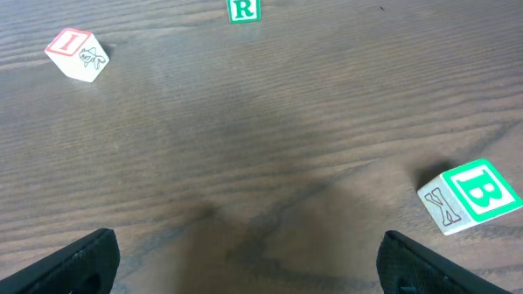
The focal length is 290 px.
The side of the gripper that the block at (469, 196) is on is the right.
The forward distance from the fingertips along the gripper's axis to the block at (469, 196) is 0.050 metres.
